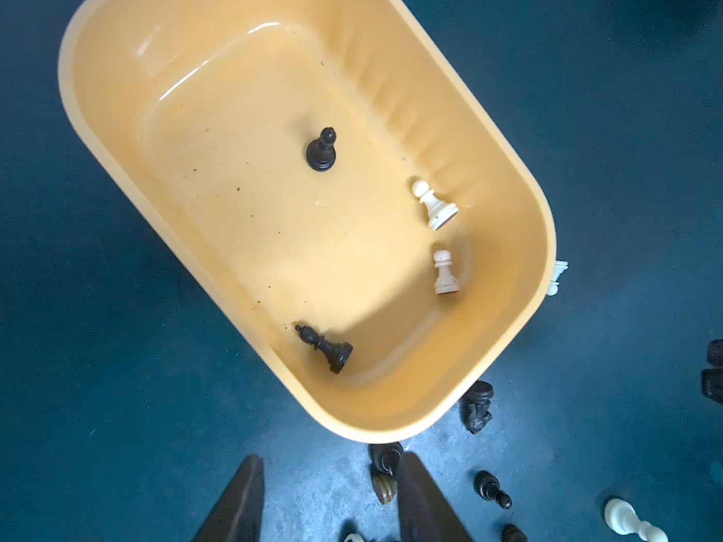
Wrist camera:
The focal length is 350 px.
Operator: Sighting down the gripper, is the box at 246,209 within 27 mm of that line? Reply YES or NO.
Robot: NO
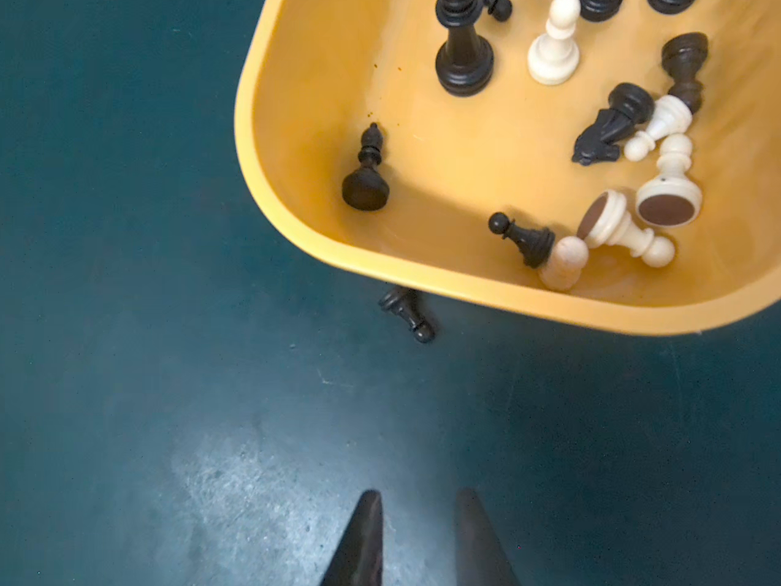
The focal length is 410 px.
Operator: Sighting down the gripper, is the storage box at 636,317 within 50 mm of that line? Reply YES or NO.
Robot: NO
